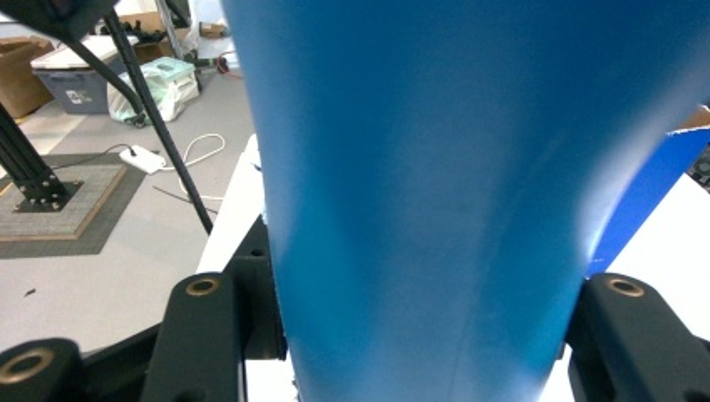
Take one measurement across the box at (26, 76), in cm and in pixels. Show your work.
Physical size ≈ 43.1 cm
Edges: (26, 37), (26, 114)
Apparent size = 114 - 37 = 77 px
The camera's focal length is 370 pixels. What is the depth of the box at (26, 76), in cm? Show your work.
Depth = focal length · physical size / apparent size = 370 · 43.1 / 77 = 207.1 cm
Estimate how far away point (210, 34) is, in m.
2.745
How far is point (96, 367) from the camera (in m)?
0.065
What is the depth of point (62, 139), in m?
1.816
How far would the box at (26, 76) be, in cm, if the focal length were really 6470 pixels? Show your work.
Depth = focal length · physical size / apparent size = 6470 · 43.1 / 77 = 3621.5 cm
